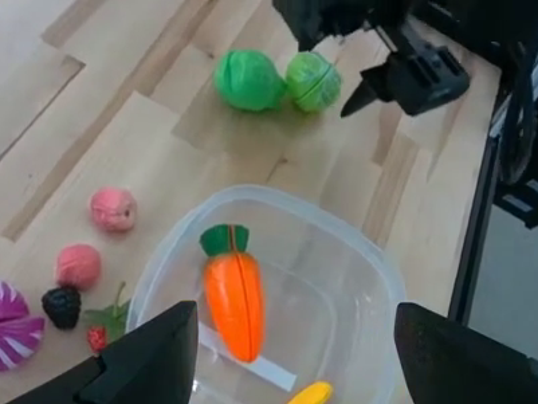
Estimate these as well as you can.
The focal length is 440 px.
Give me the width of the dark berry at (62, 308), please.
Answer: 2.1 cm
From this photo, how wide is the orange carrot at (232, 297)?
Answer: 3.8 cm
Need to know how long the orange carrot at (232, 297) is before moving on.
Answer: 8.9 cm
